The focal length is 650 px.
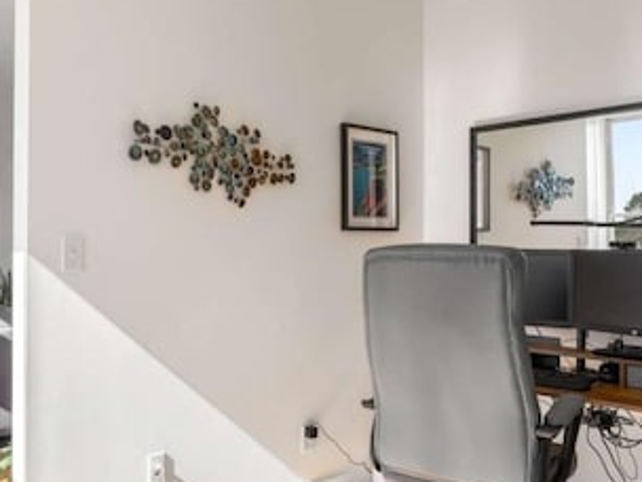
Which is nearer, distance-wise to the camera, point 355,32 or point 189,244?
point 189,244

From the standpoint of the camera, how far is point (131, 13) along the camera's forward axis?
7.50ft

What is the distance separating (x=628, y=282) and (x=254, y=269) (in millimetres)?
1410

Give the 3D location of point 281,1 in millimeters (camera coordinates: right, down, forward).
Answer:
(-182, -1038, 2847)

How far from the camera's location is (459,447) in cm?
188

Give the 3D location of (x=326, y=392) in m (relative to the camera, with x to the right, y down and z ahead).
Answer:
(0.01, 0.70, 3.02)

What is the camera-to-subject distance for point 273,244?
2807 mm

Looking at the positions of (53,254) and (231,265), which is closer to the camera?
(53,254)

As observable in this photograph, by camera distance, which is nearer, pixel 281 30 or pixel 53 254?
pixel 53 254

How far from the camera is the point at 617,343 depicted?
8.63 feet

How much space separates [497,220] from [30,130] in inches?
84.3

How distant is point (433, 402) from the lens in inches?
75.1

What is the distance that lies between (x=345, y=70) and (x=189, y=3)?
2.94ft

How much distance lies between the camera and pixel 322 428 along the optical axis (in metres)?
2.99

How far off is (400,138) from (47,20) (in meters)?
1.87

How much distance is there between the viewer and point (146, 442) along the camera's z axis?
2.31 metres

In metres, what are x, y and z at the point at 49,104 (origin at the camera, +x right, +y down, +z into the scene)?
(-0.89, -0.45, 2.04)

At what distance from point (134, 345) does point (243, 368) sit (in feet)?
1.78

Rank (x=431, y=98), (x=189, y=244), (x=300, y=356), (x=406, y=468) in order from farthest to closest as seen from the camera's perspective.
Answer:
(x=431, y=98), (x=300, y=356), (x=189, y=244), (x=406, y=468)

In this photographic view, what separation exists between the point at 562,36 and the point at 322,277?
1492mm

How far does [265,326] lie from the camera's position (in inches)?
109

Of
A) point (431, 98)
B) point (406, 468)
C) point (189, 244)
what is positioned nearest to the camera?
point (406, 468)

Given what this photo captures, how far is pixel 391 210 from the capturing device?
3355mm
